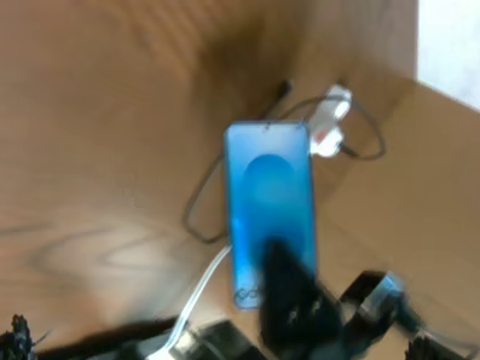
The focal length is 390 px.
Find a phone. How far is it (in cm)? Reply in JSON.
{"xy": [265, 144], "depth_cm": 32.8}
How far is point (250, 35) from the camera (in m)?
0.41
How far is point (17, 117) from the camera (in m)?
0.28
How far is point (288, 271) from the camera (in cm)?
31.8
